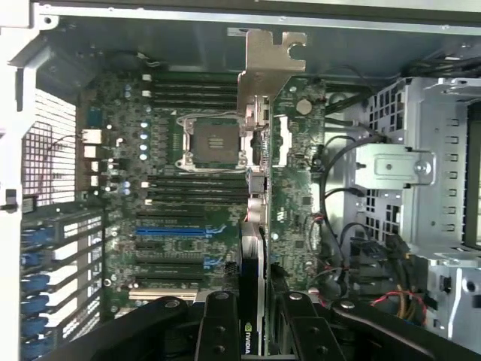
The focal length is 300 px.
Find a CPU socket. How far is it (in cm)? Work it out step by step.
Position in the image: (216, 144)
Edges: (183, 143), (249, 143)
Apparent size = 249 - 183 = 66 px
True size ≈ 8.6 cm
Depth = focal length × true size / apparent size = 300 × 8.6 / 66 = 39.1 cm
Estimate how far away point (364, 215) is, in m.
0.40
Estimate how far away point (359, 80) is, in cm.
39.0
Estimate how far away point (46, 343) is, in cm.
27.4
